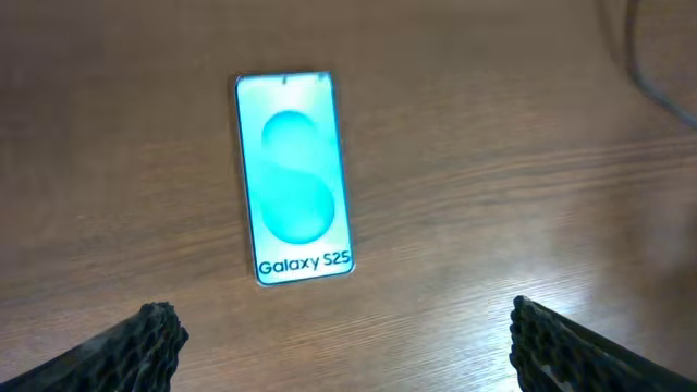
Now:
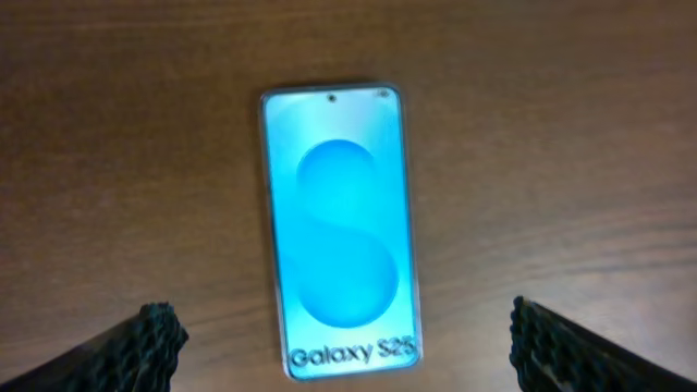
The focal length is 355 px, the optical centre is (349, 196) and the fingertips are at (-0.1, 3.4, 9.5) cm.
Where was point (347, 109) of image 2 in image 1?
[296, 88]
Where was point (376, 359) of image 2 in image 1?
[322, 267]
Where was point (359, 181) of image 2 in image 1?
[306, 139]
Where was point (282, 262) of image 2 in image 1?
[252, 198]
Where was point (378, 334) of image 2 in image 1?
[323, 249]
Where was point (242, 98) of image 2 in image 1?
[220, 82]
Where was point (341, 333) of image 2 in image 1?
[296, 249]
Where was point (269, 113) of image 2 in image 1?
[240, 92]
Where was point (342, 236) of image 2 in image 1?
[295, 178]
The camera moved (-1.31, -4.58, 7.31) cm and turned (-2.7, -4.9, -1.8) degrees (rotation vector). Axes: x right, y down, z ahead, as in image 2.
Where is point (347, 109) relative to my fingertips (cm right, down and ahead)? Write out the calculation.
Same point in image 1: (296, 88)
Lens distortion: small
Without the rotation = (296, 88) rotated by (2.7, 4.9, 1.8) degrees = (330, 69)
Disparity in y = 69 − 109 = -40 px
Pixels from centre = 69 − 196 = -127 px
Depth = (focal length × move down − pixels from centre × move ahead) ÷ disparity = (355 × (-4.58) − (-127) × 7.31) ÷ (-40) = (-1625.9 − (-928.37)) ÷ (-40) = -697.53 ÷ (-40) = 17.4 cm
Right of the camera = (x − centre x) × depth ÷ focal length = (347 − 349) × 17.4 ÷ 355 = -0.1 cm
Down from the camera = (y − centre y) × depth ÷ focal length = (109 − 196) × 17.4 ÷ 355 = -4.3 cm
From the fingertips = (right, down, depth) − fingertips = (-0.1, -4.3, 17.4) − (-0.1, 3.4, 9.5) = (0.0, -7.7, 7.9) cm
Between the fingers? no
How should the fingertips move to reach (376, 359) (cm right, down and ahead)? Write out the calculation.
Same point in image 1: (322, 267)
Lens distortion: small
Without the rotation = (322, 267) rotated by (2.7, 4.9, 1.8) degrees = (351, 249)
Disparity in y = 249 − 359 = -110 px
Pixels from centre = 249 − 196 = 53 px
Depth = (focal length × move down − pixels from centre × move ahead) ÷ disparity = (355 × (-4.58) − 53 × 7.31) ÷ (-110) = (-1625.9 − 387.43) ÷ (-110) = -2013.33 ÷ (-110) = 18.3 cm
Right of the camera = (x − centre x) × depth ÷ focal length = (376 − 349) × 18.3 ÷ 355 = 1.4 cm
Down from the camera = (y − centre y) × depth ÷ focal length = (359 − 196) × 18.3 ÷ 355 = 8.4 cm
From the fingertips = (right, down, depth) − fingertips = (1.4, 8.4, 18.3) − (-0.1, 3.4, 9.5) = (1.5, 5.0, 8.8) cm
Between the fingers? no
